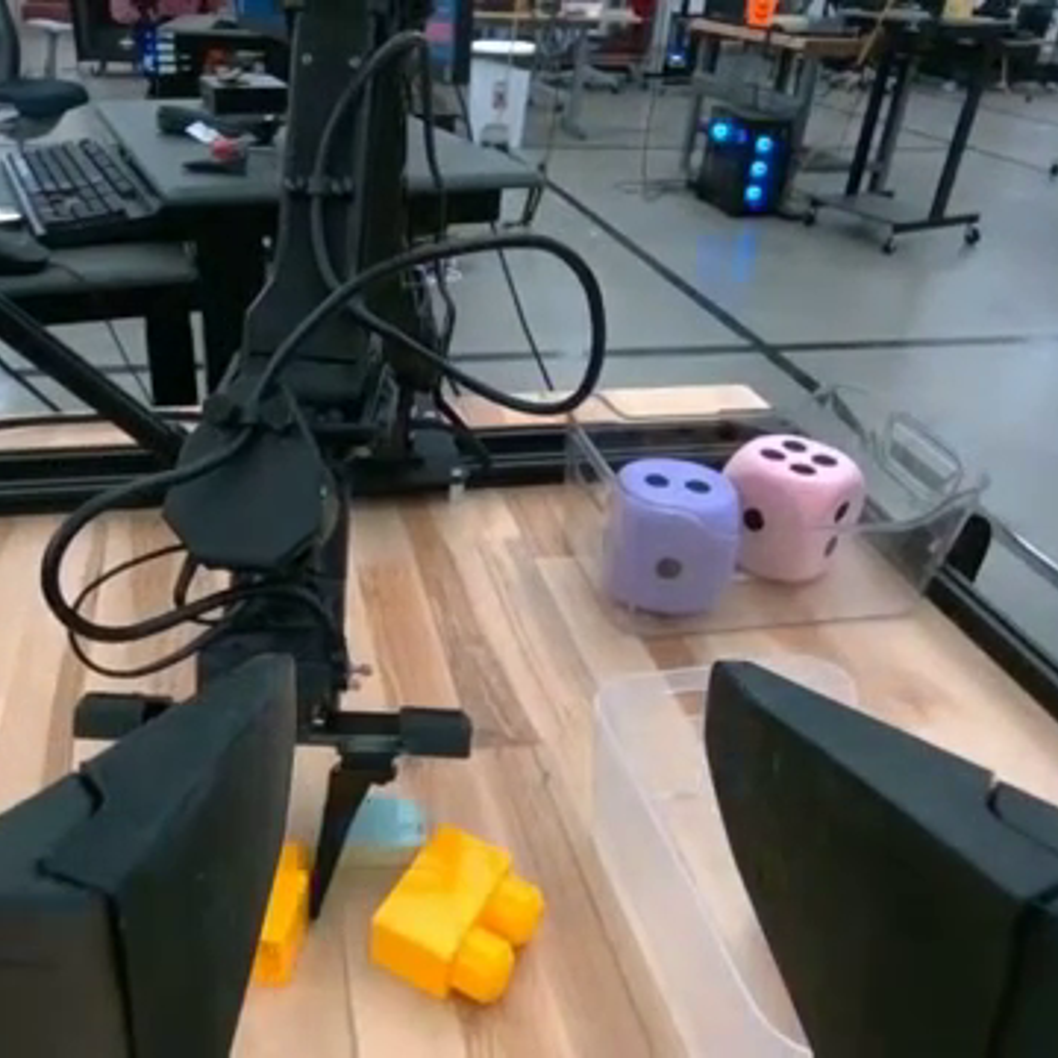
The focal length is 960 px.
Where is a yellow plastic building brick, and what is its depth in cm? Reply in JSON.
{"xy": [456, 915], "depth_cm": 41.3}
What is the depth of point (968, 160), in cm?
580.6
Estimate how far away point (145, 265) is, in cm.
105.3
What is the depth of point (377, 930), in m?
0.41
